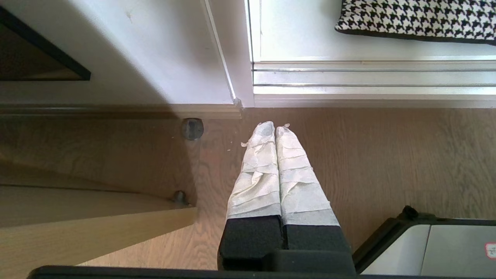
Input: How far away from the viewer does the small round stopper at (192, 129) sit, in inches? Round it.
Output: 27 inches
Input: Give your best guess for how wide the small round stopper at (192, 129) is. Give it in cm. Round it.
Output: 6 centimetres
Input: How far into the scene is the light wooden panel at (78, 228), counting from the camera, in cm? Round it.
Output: 22 centimetres
